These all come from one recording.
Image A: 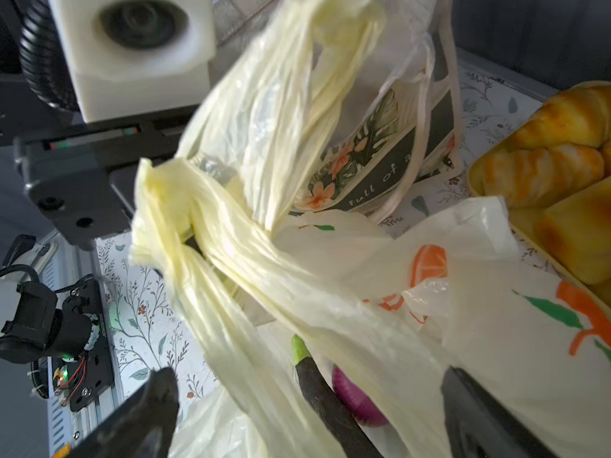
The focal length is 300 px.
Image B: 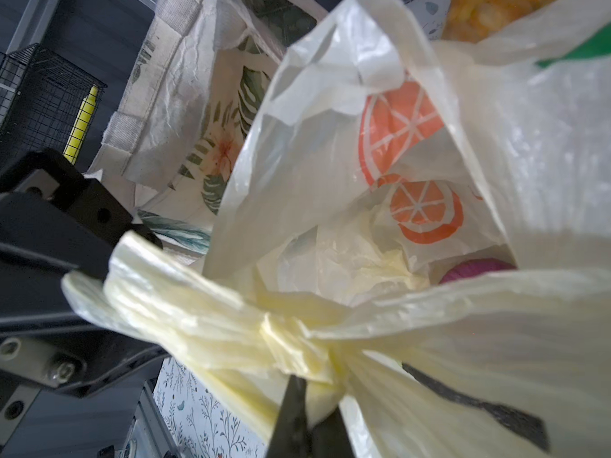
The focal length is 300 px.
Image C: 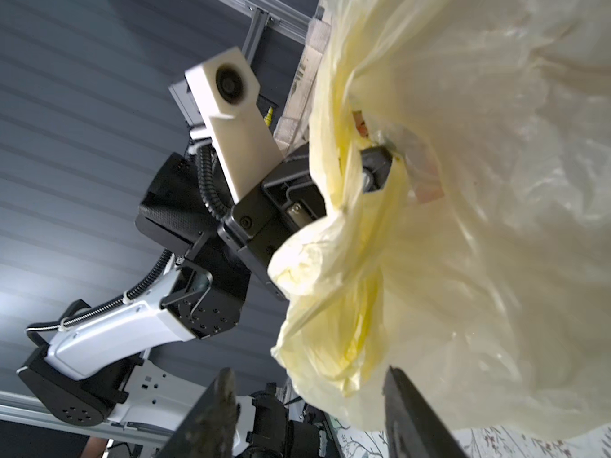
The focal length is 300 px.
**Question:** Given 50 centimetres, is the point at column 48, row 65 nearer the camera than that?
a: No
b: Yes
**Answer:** a

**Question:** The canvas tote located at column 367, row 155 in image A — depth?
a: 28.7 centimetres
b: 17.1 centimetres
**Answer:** a

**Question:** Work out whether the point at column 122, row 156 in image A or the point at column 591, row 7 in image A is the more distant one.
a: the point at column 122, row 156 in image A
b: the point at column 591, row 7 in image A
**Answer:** b

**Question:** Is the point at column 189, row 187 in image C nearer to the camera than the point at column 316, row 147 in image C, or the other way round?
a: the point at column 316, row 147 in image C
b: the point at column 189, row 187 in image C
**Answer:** a

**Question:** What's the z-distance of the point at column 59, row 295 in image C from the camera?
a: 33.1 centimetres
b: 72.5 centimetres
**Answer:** b

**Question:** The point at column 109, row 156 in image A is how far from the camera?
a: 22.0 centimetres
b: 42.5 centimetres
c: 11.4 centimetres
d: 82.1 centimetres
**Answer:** c

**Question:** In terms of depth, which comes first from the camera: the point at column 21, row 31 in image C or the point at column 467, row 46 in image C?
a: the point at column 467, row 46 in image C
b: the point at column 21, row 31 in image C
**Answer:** a

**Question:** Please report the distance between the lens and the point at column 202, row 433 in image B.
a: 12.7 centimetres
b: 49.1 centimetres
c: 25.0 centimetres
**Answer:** b

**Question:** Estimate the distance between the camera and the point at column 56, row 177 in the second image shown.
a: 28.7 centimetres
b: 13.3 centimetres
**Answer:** b

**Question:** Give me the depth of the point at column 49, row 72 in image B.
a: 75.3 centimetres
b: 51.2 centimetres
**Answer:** b

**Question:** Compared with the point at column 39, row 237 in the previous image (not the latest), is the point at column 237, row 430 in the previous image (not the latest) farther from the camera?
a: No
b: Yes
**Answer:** b

